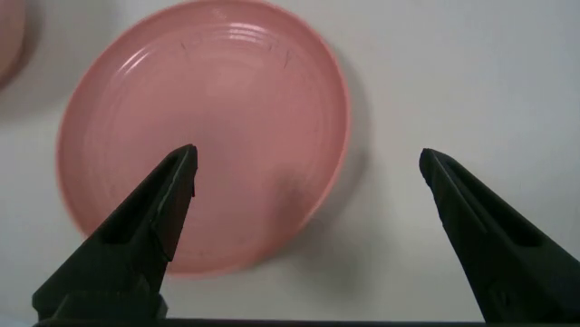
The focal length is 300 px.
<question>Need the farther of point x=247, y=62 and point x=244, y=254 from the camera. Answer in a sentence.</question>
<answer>The farther one is point x=247, y=62.</answer>
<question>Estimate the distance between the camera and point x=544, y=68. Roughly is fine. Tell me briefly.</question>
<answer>Somewhere near 21cm.</answer>
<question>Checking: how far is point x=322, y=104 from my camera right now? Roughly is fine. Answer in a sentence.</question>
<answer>It's about 19cm away.</answer>
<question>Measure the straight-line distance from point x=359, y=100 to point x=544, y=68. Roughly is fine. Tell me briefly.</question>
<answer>Just about 13cm.</answer>
